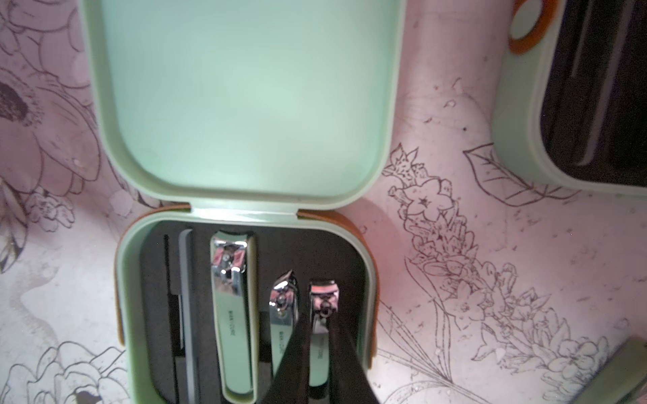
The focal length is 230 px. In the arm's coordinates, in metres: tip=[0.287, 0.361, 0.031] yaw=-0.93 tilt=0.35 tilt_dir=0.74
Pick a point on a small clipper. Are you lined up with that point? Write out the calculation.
Small clipper: pixel (324, 293)
Spot straight below the gripper: (320, 317)
Offset right in the image ≈ 0.002 m
Offset up in the image ≈ 0.011 m
Image right, in the arm's axes = (cos(yaw), sin(yaw)) = (cos(-0.93), sin(-0.93)) = (0.598, -0.802)
Image up, in the arm's axes = (-sin(yaw), cos(yaw)) = (0.802, 0.598)
Move = offset right × image right + offset up × image up = 0.002 × (0.598, -0.802) + 0.011 × (0.802, 0.598) = (0.010, 0.005) m
Goal = tip + move = (0.287, 0.361) + (0.010, 0.005) = (0.297, 0.366) m
Length of the move = √(0.010² + 0.005²) = 0.011 m
Lined up (within 0.02 m)? 0.011 < 0.02, so yes
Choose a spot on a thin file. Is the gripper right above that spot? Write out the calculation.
Thin file: pixel (187, 297)
Spot straight below the gripper: (320, 317)
Offset right in the image ≈ -0.060 m
Offset up in the image ≈ 0.008 m
Image right, in the arm's axes = (cos(yaw), sin(yaw)) = (cos(-0.93), sin(-0.93)) = (0.598, -0.802)
Image up, in the arm's axes = (-sin(yaw), cos(yaw)) = (0.802, 0.598)
Move = offset right × image right + offset up × image up = -0.060 × (0.598, -0.802) + 0.008 × (0.802, 0.598) = (-0.029, 0.053) m
Goal = tip + move = (0.287, 0.361) + (-0.029, 0.053) = (0.258, 0.414) m
Length of the move = √((-0.029)² + 0.053²) = 0.060 m
Lined up (within 0.02 m)? 0.060 ≥ 0.02, so no
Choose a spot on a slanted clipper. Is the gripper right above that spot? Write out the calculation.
Slanted clipper: pixel (281, 307)
Spot straight below the gripper: (320, 317)
Offset right in the image ≈ -0.017 m
Offset up in the image ≈ 0.005 m
Image right, in the arm's axes = (cos(yaw), sin(yaw)) = (cos(-0.93), sin(-0.93)) = (0.598, -0.802)
Image up, in the arm's axes = (-sin(yaw), cos(yaw)) = (0.802, 0.598)
Move = offset right × image right + offset up × image up = -0.017 × (0.598, -0.802) + 0.005 × (0.802, 0.598) = (-0.006, 0.017) m
Goal = tip + move = (0.287, 0.361) + (-0.006, 0.017) = (0.281, 0.378) m
Length of the move = √((-0.006)² + 0.017²) = 0.018 m
Lined up (within 0.02 m)? 0.018 < 0.02, so yes
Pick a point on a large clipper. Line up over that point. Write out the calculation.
Large clipper: pixel (232, 314)
Spot straight below the gripper: (320, 317)
Offset right in the image ≈ -0.038 m
Offset up in the image ≈ 0.003 m
Image right, in the arm's axes = (cos(yaw), sin(yaw)) = (cos(-0.93), sin(-0.93)) = (0.598, -0.802)
Image up, in the arm's axes = (-sin(yaw), cos(yaw)) = (0.802, 0.598)
Move = offset right × image right + offset up × image up = -0.038 × (0.598, -0.802) + 0.003 × (0.802, 0.598) = (-0.020, 0.032) m
Goal = tip + move = (0.287, 0.361) + (-0.020, 0.032) = (0.267, 0.393) m
Length of the move = √((-0.020)² + 0.032²) = 0.038 m
Lined up before the move (within 0.02 m)? 0.038 ≥ 0.02, so no
